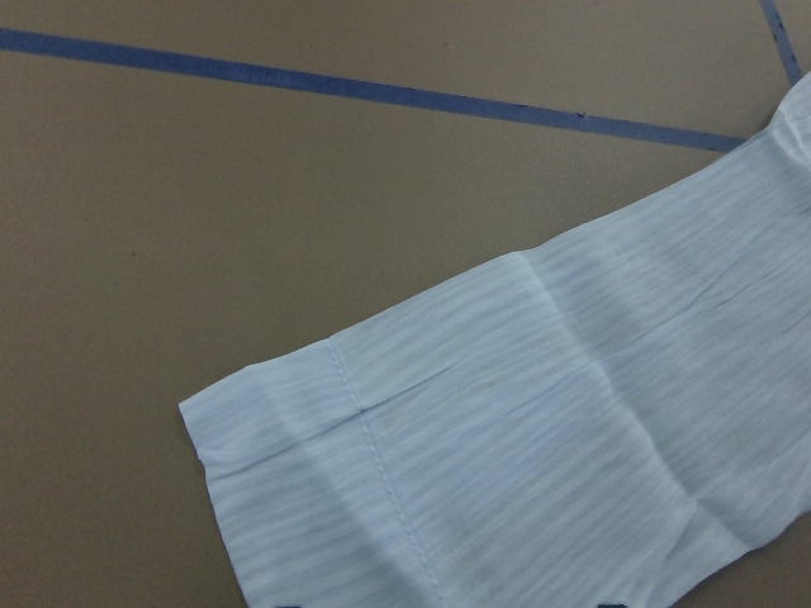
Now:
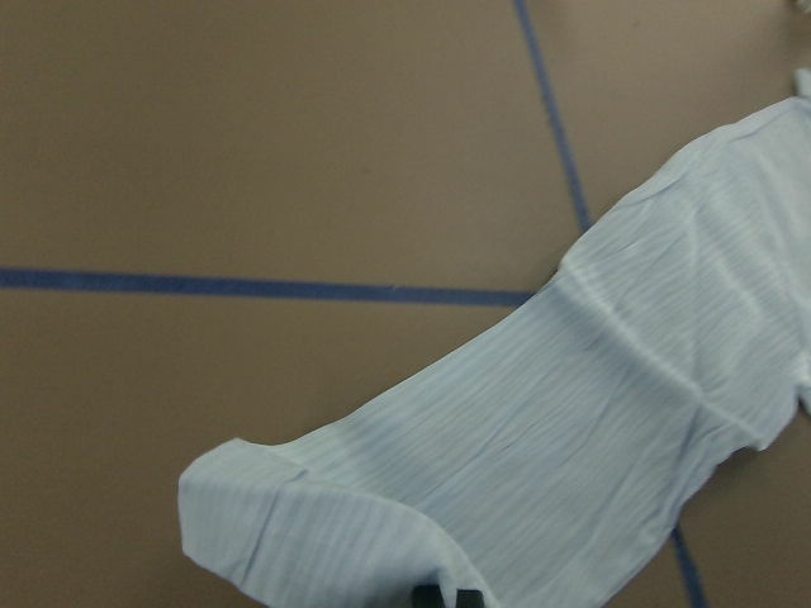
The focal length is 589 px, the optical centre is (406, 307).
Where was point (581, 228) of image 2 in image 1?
[791, 77]
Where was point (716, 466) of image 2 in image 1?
out of view
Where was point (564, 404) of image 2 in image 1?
[784, 266]
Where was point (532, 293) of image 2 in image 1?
[742, 140]
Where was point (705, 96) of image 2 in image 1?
out of view
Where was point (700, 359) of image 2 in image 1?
out of view
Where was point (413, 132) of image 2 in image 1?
out of view
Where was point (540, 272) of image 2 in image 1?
[748, 121]
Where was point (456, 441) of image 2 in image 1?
[664, 289]
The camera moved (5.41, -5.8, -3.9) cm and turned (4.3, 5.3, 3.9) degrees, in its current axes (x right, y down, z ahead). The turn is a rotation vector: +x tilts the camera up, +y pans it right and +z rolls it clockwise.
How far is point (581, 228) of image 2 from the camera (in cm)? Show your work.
In image 1: (791, 77)
Lens distortion: small
With the camera's turn undone = (791, 77) rotated by (-4.3, -5.3, -3.9) degrees = (695, 115)
Parallax in x = 695 - 581 = 114 px
Pixels from centre = 695 - 406 = 289 px
Depth = (focal length × move right - pixels from centre × move ahead) / parallax = (589 × 5.41 - 289 × (-3.9)) / 114 = (3186.49 - (-1127.1)) / 114 = 4313.59 / 114 = 37.8 cm
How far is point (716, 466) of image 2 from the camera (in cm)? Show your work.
In image 1: out of view, so can't triangulate
Depth by eye ≈ 31.2 cm
